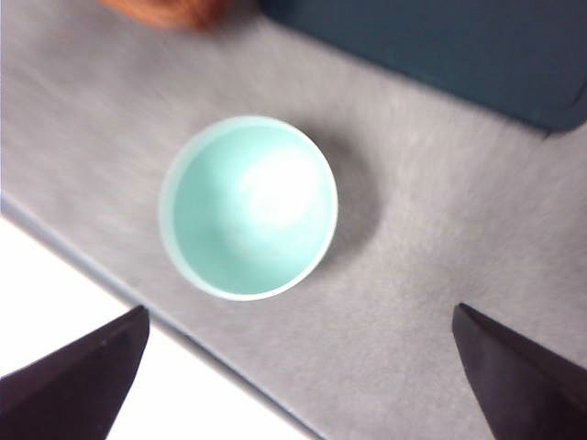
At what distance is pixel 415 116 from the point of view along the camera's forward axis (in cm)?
31.0

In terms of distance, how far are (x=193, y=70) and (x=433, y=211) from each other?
23.9 centimetres

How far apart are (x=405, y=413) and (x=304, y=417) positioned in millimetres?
69

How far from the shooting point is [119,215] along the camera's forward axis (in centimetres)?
36.2

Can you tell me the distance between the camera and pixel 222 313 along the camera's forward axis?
322mm

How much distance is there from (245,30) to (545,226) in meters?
0.282

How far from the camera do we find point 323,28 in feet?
1.103

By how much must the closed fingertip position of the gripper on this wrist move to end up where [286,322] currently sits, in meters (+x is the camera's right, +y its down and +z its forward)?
(-0.012, 0.047, 0.185)

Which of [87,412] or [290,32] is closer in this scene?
[87,412]

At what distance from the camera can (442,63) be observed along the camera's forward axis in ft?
1.007

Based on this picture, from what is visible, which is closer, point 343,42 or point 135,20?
point 343,42

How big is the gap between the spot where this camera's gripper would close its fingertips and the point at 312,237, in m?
0.182

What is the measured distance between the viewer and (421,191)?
300 millimetres

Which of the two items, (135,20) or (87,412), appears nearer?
(87,412)

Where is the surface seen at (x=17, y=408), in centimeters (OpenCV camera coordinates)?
(-5.1, 3.4, 7.4)

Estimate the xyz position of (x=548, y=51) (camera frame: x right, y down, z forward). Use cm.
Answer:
(17.3, -11.7, 28.9)

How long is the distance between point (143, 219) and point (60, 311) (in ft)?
0.351

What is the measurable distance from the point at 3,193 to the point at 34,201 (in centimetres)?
4.2

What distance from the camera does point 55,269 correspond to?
36.9 centimetres

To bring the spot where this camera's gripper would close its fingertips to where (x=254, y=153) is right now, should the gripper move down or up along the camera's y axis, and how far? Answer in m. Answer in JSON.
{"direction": "up", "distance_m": 0.079}

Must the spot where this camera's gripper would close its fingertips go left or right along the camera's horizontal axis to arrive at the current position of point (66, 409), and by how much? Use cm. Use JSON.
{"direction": "left", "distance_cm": 5.0}

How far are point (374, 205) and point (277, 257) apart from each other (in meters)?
0.082

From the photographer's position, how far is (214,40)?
14.39 inches

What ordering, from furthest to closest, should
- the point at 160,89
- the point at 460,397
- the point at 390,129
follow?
the point at 160,89, the point at 390,129, the point at 460,397

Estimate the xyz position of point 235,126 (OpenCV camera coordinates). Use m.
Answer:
(-0.045, -0.064, 0.284)

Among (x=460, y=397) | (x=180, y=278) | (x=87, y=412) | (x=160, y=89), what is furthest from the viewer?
(x=160, y=89)

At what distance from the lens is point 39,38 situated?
0.420 metres
